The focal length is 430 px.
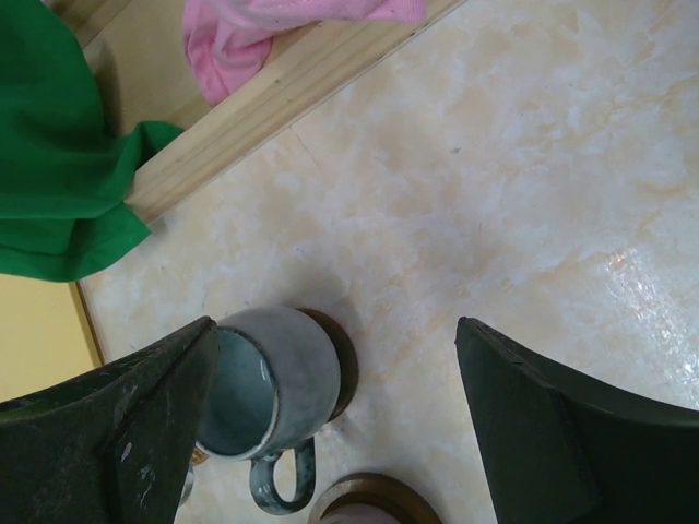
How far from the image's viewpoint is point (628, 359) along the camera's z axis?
24.7 cm

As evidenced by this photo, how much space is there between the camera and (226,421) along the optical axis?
0.953ft

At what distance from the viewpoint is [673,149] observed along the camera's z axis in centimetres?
24.2

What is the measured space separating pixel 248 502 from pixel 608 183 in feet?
1.180

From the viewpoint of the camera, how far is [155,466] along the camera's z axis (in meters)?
0.098

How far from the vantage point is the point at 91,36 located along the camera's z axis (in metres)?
0.447

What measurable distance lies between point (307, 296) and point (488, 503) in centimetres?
19.1

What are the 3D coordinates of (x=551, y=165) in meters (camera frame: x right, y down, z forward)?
(0.127, -0.063, 0.268)

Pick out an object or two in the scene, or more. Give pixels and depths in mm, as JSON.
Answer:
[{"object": "grey cup", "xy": [274, 386], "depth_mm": 237}]

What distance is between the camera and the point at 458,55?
29.5 cm

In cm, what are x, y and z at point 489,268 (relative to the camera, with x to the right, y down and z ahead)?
(9.2, 0.2, 28.1)

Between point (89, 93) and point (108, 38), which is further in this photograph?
point (108, 38)

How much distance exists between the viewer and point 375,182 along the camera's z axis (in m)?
0.317

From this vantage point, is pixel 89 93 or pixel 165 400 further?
pixel 89 93

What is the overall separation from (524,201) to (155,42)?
37.4 cm

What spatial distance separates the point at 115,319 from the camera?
1.410ft

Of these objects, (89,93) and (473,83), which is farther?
(89,93)

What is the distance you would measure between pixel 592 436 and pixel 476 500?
9.85 inches
